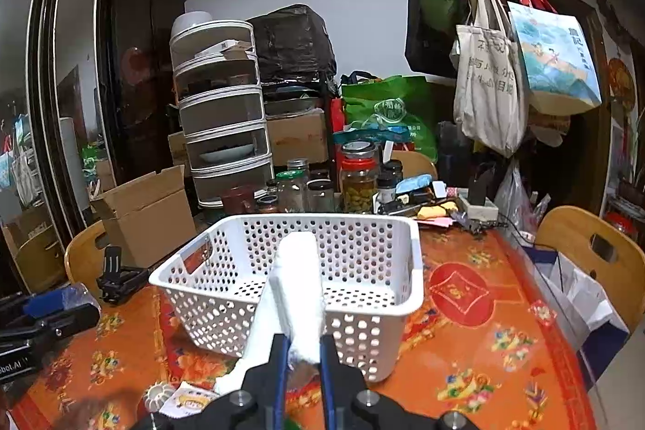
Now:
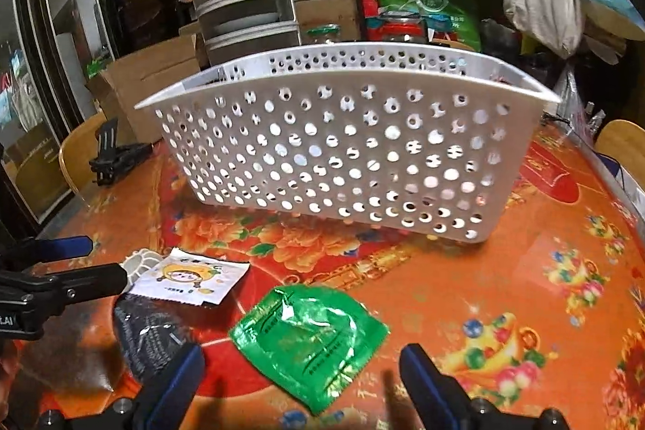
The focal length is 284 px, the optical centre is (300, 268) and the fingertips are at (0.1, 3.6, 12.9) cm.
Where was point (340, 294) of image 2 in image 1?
[288, 419]
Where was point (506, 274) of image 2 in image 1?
[401, 399]
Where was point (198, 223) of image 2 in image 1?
[195, 360]
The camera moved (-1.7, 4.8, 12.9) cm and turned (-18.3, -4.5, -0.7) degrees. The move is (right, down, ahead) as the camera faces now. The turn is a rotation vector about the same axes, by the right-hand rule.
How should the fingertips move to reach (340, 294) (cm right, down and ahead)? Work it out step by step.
In image 1: (288, 419)
Lens distortion: too large to triangulate
Depth ≈ 16.2 cm
Right of the camera = (x - centre x) · depth / focal length = (340 - 300) · 16.2 / 284 = 2.3 cm
Down from the camera = (y - centre y) · depth / focal length = (294 - 268) · 16.2 / 284 = 1.5 cm
Offset = (right, down, depth) - fingertips = (2.3, 1.5, 16.2) - (0.1, 3.6, 12.9) = (2.2, -2.1, 3.3) cm
Would closing now pinch that exact spot? no
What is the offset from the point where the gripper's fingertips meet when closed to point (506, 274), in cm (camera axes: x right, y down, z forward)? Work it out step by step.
In image 1: (401, 399)
Lens distortion: too large to triangulate
Depth ≈ 16.6 cm
Right of the camera ≈ 14.9 cm
Down from the camera ≈ 0.4 cm
Offset = (right, down, depth) - fingertips = (14.9, 0.4, 16.6) - (0.1, 3.6, 12.9) = (14.8, -3.2, 3.7) cm
Would closing now pinch that exact spot? no
